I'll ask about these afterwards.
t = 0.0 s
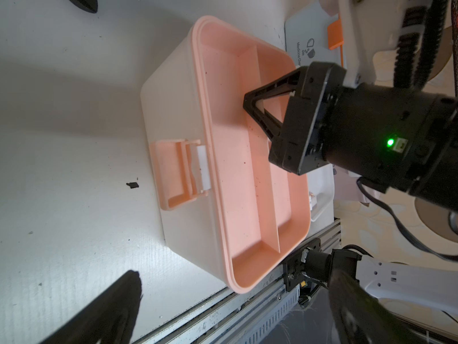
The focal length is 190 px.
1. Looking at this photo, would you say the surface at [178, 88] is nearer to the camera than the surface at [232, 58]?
yes
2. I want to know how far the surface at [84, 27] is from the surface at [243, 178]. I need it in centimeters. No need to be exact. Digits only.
22
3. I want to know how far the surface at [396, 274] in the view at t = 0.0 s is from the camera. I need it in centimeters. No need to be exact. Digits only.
35
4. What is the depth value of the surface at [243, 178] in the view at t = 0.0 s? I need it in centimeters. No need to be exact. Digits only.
22
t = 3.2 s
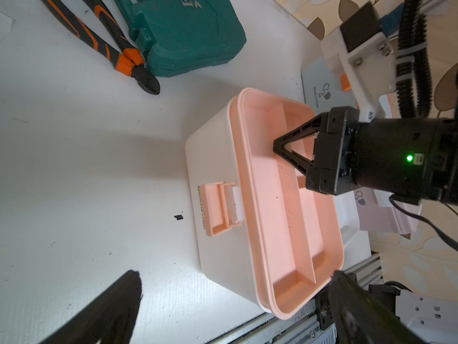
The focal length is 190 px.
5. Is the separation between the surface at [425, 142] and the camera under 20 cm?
yes
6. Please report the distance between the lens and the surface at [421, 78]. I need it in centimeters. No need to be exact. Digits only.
15
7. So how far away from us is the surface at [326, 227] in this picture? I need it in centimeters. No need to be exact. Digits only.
27
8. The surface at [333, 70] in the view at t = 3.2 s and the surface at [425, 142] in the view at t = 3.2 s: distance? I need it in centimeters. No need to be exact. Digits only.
11
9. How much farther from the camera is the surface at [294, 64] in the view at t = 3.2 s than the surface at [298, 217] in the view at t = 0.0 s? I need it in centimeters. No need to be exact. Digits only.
27
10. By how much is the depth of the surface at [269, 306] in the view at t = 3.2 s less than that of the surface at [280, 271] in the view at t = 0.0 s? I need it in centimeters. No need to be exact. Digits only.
25
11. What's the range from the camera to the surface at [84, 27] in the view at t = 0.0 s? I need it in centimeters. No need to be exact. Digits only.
20
